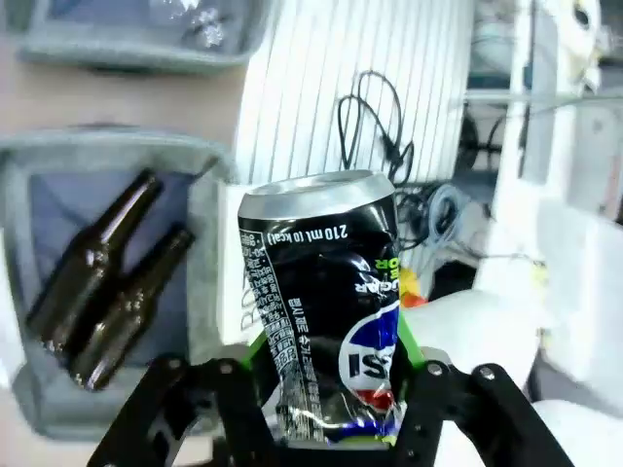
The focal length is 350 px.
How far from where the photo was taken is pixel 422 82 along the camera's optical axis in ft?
2.00

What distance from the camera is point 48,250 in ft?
0.91

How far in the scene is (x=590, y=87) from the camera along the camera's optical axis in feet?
2.43

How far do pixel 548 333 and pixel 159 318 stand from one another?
79.2 cm

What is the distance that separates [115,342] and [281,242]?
0.918 ft

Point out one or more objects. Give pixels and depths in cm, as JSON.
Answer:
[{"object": "can", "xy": [327, 303], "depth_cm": 10.1}]

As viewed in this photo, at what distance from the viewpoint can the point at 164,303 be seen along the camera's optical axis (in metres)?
0.35

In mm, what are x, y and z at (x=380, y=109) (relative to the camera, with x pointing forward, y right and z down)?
(578, 118, -224)

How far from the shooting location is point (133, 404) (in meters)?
0.08

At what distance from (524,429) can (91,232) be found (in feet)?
1.09

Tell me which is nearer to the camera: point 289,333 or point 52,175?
point 289,333

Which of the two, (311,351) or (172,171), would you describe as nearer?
(311,351)

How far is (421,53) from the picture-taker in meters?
0.59

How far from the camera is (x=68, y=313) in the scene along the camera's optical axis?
0.850 ft

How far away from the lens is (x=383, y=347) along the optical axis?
4.18 inches

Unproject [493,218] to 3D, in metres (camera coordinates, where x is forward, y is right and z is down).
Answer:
(0.658, 0.371, -0.041)

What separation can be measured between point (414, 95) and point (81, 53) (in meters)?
0.56

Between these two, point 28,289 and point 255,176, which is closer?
point 28,289
